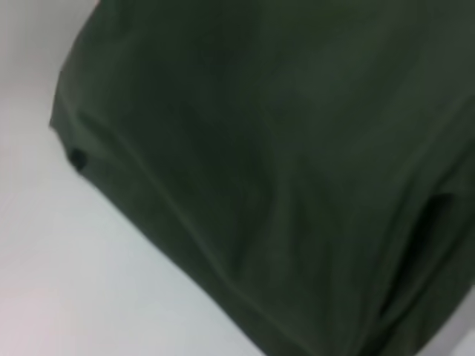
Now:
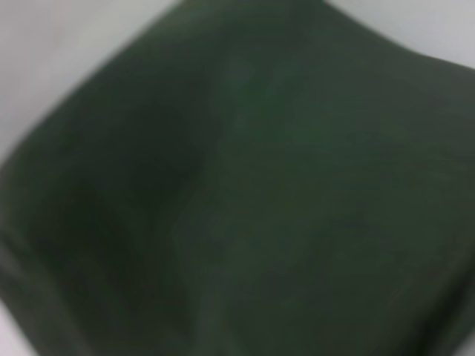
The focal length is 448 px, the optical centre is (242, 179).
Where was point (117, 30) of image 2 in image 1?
out of view
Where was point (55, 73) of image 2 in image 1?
out of view
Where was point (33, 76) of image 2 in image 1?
out of view
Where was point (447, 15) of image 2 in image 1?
out of view
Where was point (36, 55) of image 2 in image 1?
out of view
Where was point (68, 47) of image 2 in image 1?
out of view
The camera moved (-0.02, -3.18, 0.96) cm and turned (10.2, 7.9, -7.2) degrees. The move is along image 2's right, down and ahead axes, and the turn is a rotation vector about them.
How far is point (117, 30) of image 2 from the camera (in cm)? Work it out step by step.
In image 1: out of view, so can't triangulate
Estimated depth ≈ 32.1 cm
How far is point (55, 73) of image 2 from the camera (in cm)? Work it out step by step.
In image 1: out of view, so can't triangulate
Estimated depth ≈ 31.6 cm
